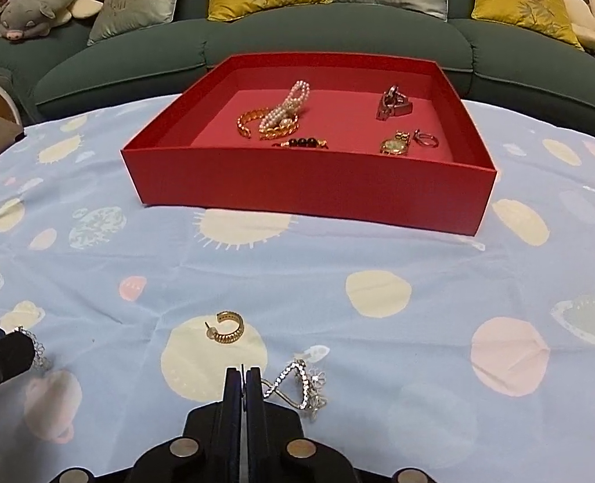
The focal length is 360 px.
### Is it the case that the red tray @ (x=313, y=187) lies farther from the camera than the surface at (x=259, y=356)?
Yes.

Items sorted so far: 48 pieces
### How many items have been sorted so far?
48 pieces

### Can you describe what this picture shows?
A black gripper reaches toward jewelry on a patterned cloth, with an open box holding more jewelry behind it and a sofa in the background.

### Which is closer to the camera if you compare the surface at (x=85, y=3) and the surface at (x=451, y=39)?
The surface at (x=451, y=39).

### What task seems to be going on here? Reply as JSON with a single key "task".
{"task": "picking up jewelry from the table, probably to put it in the box"}

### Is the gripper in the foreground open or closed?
Closed, or nearly so

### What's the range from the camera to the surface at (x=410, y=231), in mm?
Approx. 216 mm.

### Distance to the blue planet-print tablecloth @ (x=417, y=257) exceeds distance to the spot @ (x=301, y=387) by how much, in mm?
Approx. 53 mm.

